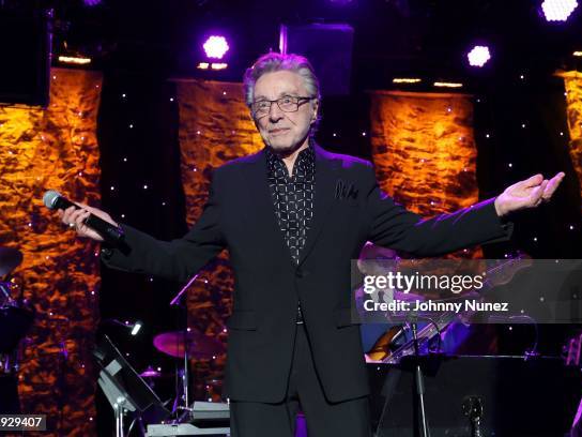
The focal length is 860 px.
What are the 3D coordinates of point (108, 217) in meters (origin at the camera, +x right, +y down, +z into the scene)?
(-0.52, 0.00, 2.48)

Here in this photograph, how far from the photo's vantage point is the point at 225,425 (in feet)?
17.3

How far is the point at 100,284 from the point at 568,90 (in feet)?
16.2

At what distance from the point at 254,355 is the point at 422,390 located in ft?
5.40

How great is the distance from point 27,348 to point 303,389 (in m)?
5.79

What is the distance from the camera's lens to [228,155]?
8126 mm

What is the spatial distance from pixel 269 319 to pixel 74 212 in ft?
2.05

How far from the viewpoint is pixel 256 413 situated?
2274 millimetres

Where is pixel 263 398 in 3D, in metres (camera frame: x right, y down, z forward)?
(-0.07, 0.47, 2.27)

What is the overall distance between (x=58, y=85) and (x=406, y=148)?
3.34 metres

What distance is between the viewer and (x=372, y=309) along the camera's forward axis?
615 cm

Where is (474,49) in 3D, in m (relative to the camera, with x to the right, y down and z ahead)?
(1.66, -1.53, 7.82)

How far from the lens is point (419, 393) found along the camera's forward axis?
3757 millimetres

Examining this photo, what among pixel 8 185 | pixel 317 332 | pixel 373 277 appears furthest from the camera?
pixel 8 185

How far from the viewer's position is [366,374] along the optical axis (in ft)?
7.79

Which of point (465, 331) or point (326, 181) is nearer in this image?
point (326, 181)

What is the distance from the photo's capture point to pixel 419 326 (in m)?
6.06

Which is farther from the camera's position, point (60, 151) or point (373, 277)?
point (60, 151)

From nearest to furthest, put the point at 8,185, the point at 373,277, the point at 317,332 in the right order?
the point at 317,332, the point at 373,277, the point at 8,185

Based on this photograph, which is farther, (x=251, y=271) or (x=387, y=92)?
(x=387, y=92)

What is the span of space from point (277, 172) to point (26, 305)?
530 centimetres

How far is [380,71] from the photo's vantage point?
815 centimetres

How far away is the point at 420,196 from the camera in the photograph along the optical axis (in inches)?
331
